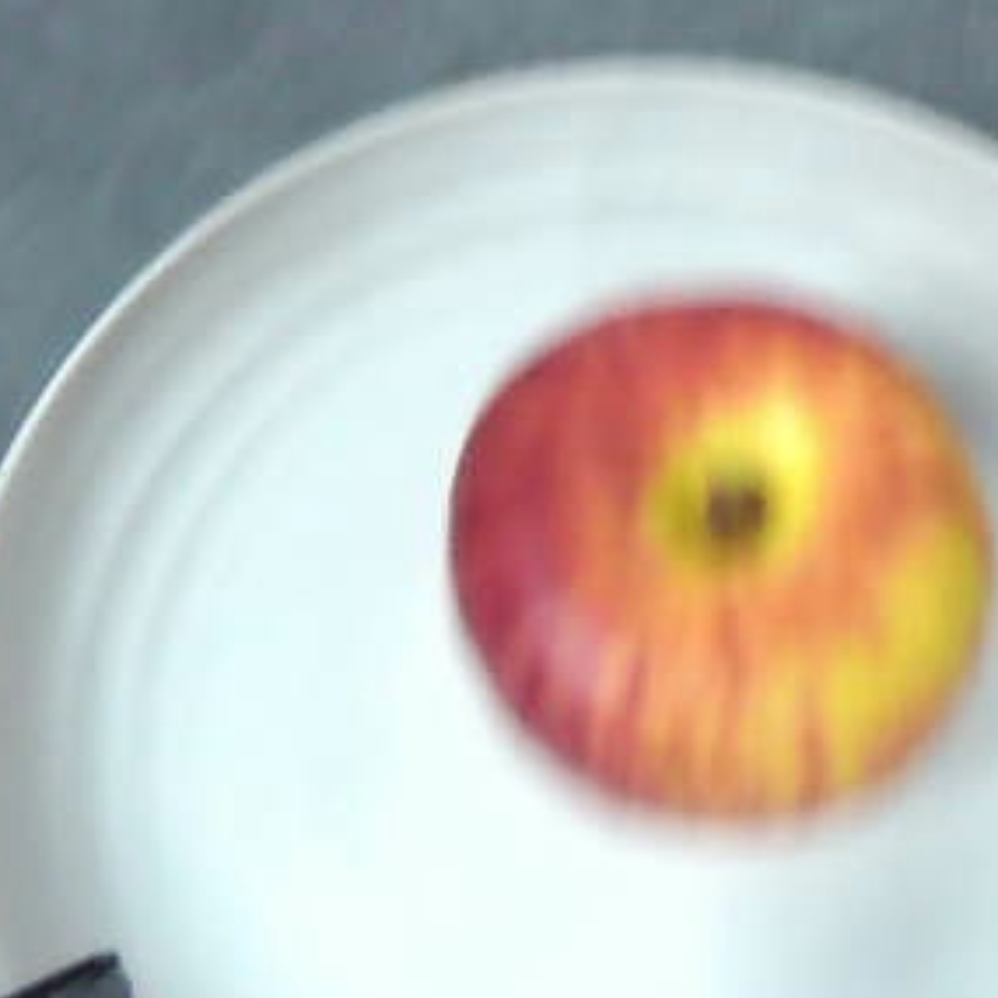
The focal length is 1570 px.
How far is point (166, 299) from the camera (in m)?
0.24
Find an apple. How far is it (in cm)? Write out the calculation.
Position in the image: (726, 551)
Edges: (453, 556), (989, 556)
Span in the image = 989 - 453 = 536 px
True span ≈ 6.5 cm
Depth = focal length × true span / span in the image = 1570 × 6.5 / 536 = 19.0 cm
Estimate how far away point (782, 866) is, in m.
0.24
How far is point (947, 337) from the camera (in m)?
0.25
